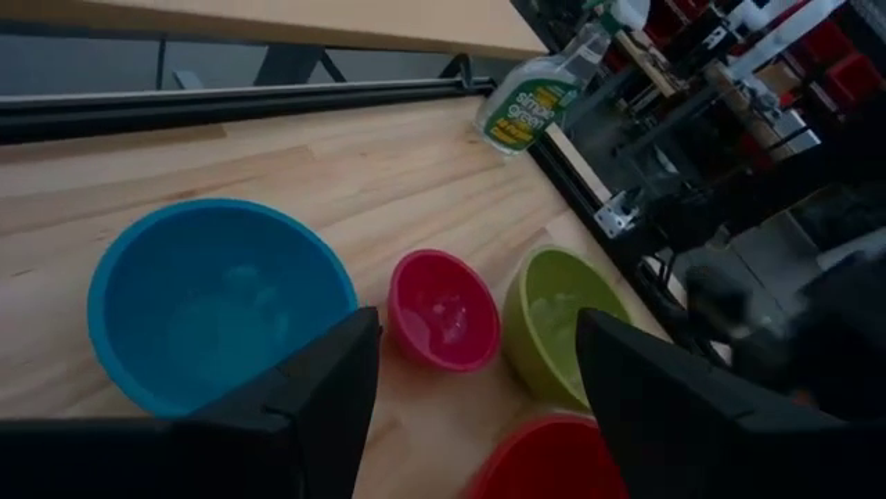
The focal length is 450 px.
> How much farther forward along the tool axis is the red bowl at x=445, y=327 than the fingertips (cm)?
28.3 centimeters.
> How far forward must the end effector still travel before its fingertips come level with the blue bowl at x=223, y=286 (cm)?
19.8 centimeters.
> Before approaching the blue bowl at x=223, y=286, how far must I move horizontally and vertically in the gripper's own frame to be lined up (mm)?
172 millimeters left and 76 millimeters down.
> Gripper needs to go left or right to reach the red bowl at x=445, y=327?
Left.
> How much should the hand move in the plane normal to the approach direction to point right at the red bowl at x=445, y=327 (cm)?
1.3 centimeters left and 15.7 centimeters down.
